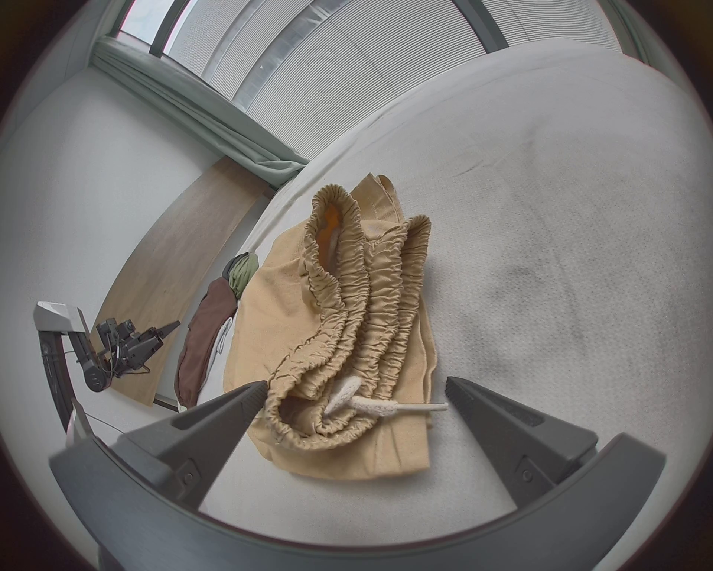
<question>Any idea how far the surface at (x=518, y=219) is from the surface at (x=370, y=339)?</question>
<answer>About 4.3 inches.</answer>
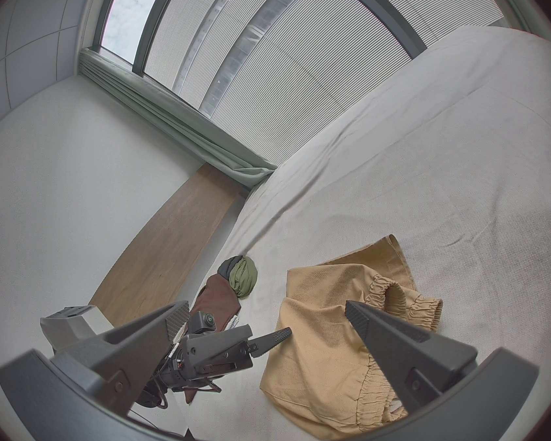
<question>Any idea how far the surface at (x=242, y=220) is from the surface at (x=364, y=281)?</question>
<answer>About 36.6 inches.</answer>
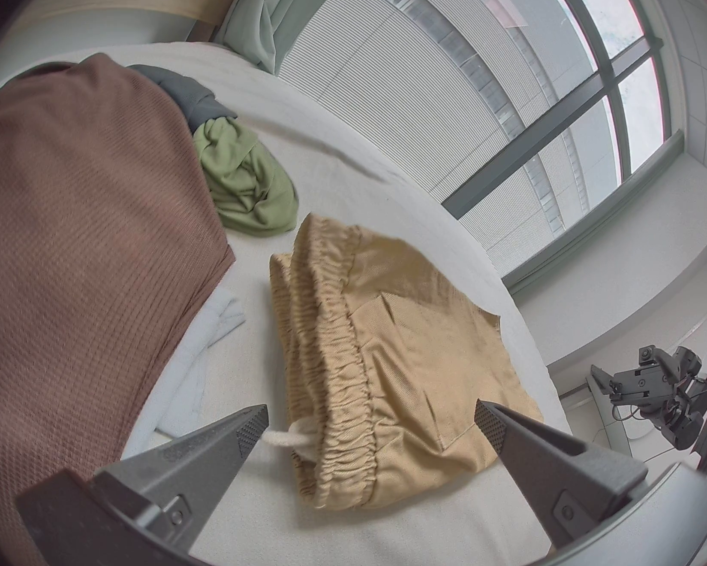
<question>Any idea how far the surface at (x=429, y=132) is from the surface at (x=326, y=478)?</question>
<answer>About 54.2 inches.</answer>
